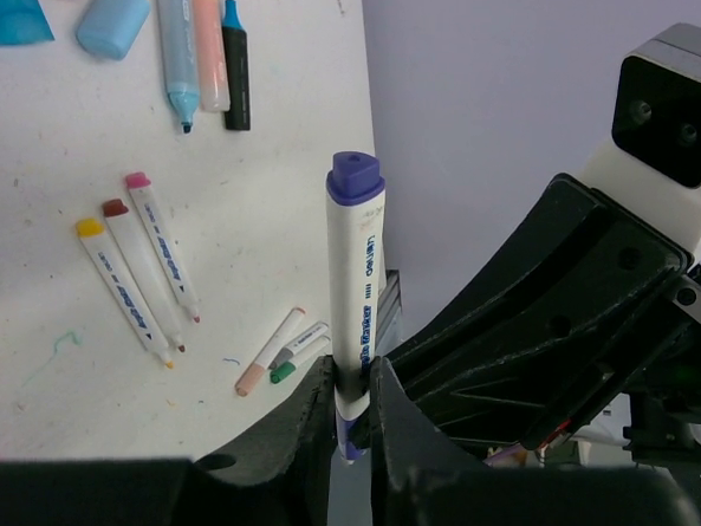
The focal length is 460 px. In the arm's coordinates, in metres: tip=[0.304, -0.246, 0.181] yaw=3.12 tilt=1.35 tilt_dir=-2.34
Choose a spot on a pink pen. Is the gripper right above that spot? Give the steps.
Pink pen: at (211, 58)
Where the gripper would land: left of the image
Error right in the image ≈ 0.138 m
Error up in the image ≈ 0.173 m
Image right, in the arm's axes = (cos(yaw), sin(yaw)) = (cos(3.12), sin(3.12)) = (-1.000, 0.022)
Image up, in the arm's axes = (-sin(yaw), cos(yaw)) = (-0.022, -1.000)
Move = error right · image right + error up · image up = 0.138 · (-1.000, 0.022) + 0.173 · (-0.022, -1.000) = (-0.142, -0.170) m
Goal = tip + move = (0.304, -0.246) + (-0.142, -0.170) = (0.162, -0.416) m
Distance to move = √((-0.142)² + (-0.170)²) = 0.222 m
Lined up (within 0.02 m)? 0.222 ≥ 0.02, so no
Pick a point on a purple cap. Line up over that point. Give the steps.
Purple cap: at (356, 182)
Where the gripper would land: left of the image
Error right in the image ≈ -0.047 m, ignoring height (the point only appears right of the landing spot because of the viewpoint)
Error up in the image ≈ 0.048 m
Image right, in the arm's axes = (cos(yaw), sin(yaw)) = (cos(3.12), sin(3.12)) = (-1.000, 0.022)
Image up, in the arm's axes = (-sin(yaw), cos(yaw)) = (-0.022, -1.000)
Move = error right · image right + error up · image up = -0.047 · (-1.000, 0.022) + 0.048 · (-0.022, -1.000) = (0.046, -0.049) m
Goal = tip + move = (0.304, -0.246) + (0.046, -0.049) = (0.350, -0.295) m
Distance to move = √(0.046² + (-0.049)²) = 0.067 m
Lined up already (within 0.02 m)? 0.067 ≥ 0.02, so no
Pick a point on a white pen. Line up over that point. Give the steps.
White pen: at (140, 186)
Where the gripper would land: left of the image
Error right in the image ≈ 0.079 m
Error up in the image ≈ 0.075 m
Image right, in the arm's axes = (cos(yaw), sin(yaw)) = (cos(3.12), sin(3.12)) = (-1.000, 0.022)
Image up, in the arm's axes = (-sin(yaw), cos(yaw)) = (-0.022, -1.000)
Move = error right · image right + error up · image up = 0.079 · (-1.000, 0.022) + 0.075 · (-0.022, -1.000) = (-0.081, -0.073) m
Goal = tip + move = (0.304, -0.246) + (-0.081, -0.073) = (0.223, -0.319) m
Distance to move = √((-0.081)² + (-0.073)²) = 0.109 m
Lined up already (within 0.02 m)? 0.109 ≥ 0.02, so no
